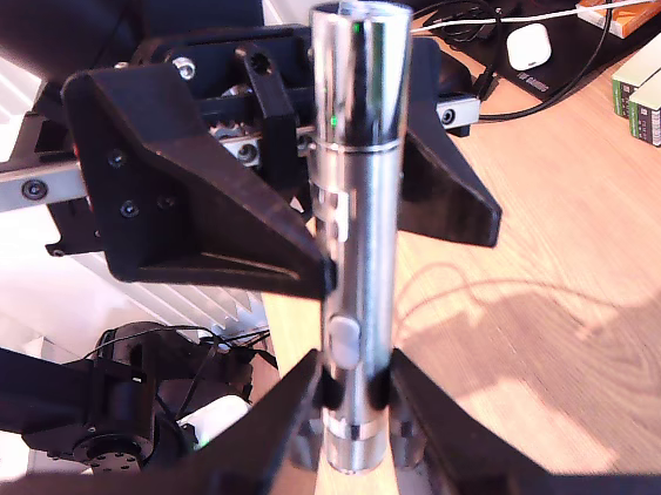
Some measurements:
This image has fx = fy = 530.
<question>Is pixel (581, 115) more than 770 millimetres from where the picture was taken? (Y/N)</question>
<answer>N.</answer>
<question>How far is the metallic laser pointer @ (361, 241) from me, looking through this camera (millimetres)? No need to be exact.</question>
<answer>100 millimetres.</answer>
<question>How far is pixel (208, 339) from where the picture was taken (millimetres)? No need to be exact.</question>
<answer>1529 millimetres.</answer>
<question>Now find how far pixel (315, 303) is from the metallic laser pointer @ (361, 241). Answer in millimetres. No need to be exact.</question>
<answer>479 millimetres.</answer>
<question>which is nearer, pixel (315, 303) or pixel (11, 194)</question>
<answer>Pixel (11, 194).</answer>
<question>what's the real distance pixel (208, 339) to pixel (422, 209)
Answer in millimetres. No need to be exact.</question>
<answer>1455 millimetres.</answer>
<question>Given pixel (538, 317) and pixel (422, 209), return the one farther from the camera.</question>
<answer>Pixel (538, 317).</answer>
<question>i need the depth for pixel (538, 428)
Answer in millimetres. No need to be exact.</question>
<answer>408 millimetres.</answer>
